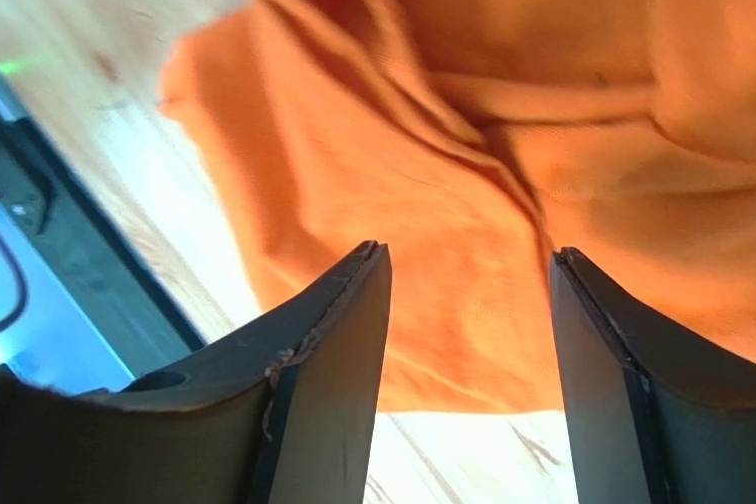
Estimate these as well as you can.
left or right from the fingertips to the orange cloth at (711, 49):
Right.
